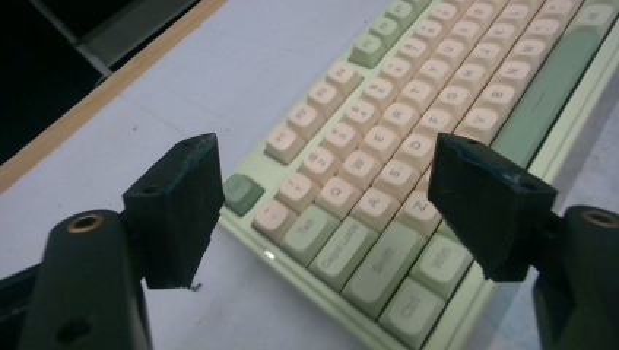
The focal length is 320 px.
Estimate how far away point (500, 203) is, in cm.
7.8
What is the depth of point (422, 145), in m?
0.16
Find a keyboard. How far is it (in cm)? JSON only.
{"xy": [488, 70], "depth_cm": 17.7}
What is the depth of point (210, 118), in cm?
27.1
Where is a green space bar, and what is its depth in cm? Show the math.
Pixel: (537, 108)
Endpoints: (532, 82), (564, 101)
Size in pixels = sqrt((564 - 532)^2 + (101 - 82)^2) = 37 px
True size ≈ 1.8 cm
Depth = focal length * true size / size in pixels = 320 * 1.8 / 37 = 15.6 cm
